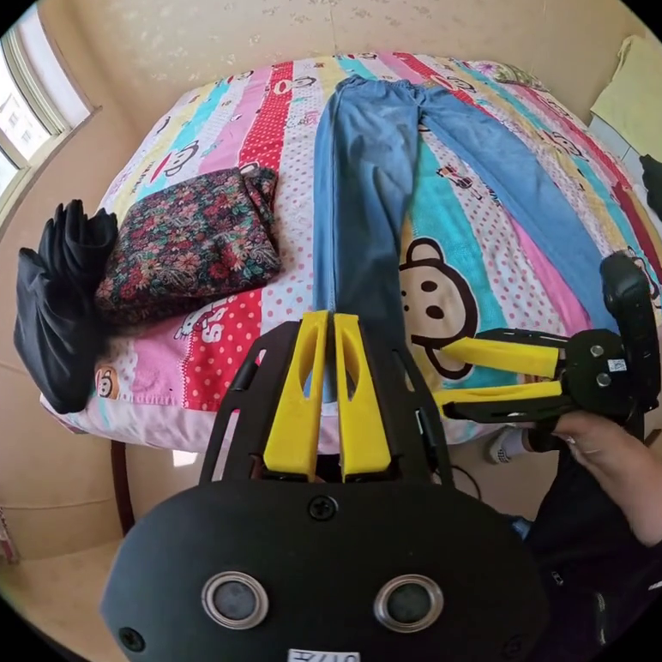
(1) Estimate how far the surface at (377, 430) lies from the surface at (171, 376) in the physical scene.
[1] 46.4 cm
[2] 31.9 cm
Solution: 2
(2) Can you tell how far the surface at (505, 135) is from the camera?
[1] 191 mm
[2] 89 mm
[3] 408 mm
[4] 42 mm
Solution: 3
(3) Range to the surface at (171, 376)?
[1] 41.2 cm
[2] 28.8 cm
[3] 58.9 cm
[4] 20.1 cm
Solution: 2
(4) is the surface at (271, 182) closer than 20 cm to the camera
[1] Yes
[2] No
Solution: 2
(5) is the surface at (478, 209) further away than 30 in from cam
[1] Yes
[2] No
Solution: 2
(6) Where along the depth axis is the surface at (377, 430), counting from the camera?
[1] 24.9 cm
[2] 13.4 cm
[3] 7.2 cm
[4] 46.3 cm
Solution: 3
